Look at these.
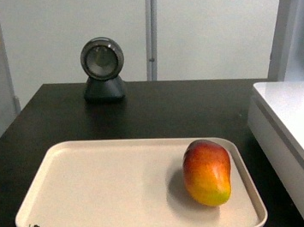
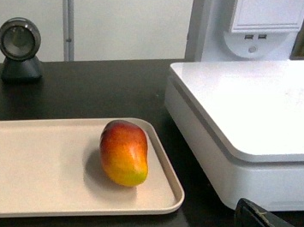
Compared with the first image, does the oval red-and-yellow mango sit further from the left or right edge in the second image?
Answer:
Right
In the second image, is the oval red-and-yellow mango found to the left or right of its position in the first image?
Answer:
Left
